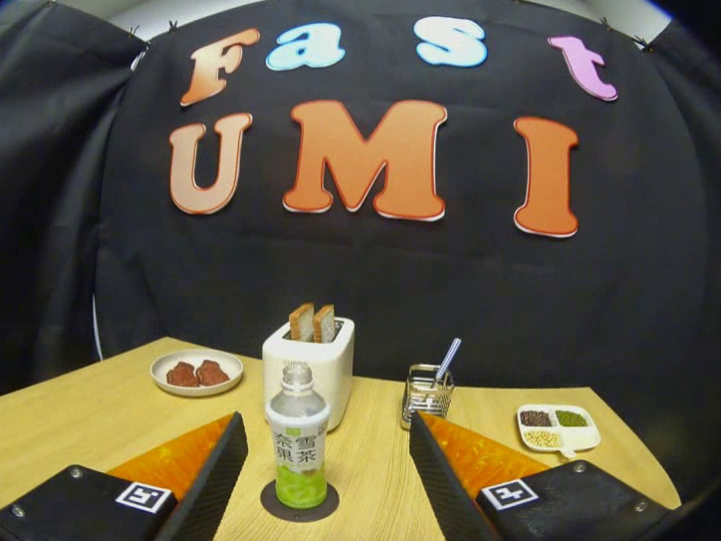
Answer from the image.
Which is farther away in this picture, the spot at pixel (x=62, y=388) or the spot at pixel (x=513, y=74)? The spot at pixel (x=513, y=74).
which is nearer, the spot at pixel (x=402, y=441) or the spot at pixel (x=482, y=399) The spot at pixel (x=402, y=441).
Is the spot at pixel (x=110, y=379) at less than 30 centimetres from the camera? No.
